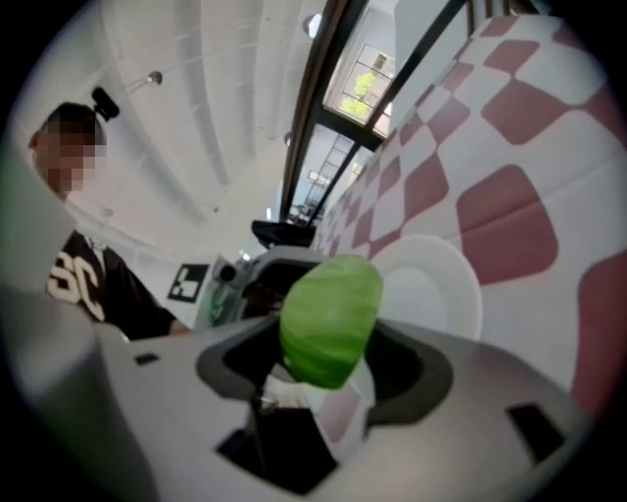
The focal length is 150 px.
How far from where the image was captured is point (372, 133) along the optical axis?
42.3 centimetres

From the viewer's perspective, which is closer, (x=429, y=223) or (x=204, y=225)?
(x=429, y=223)

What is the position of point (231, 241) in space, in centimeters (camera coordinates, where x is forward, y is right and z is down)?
(471.0, -293.8, -17.6)

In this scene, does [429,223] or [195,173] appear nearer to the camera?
[429,223]

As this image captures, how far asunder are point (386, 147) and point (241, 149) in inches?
231.82

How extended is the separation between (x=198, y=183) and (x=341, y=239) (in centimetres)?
482.3

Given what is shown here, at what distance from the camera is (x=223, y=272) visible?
158mm

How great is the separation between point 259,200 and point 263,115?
3.127 metres

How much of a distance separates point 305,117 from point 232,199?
530.8cm

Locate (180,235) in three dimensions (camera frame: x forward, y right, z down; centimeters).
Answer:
(321.3, -372.4, -30.1)

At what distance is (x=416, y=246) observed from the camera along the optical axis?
129 millimetres

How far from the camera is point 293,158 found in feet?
1.983

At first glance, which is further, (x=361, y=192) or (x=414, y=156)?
(x=361, y=192)

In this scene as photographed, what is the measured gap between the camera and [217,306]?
0.151 meters

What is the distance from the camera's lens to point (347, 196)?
21.11 inches

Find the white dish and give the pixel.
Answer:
(442, 287)

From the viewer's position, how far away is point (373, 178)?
1.116 ft

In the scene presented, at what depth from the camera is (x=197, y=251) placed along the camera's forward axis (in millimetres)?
4028
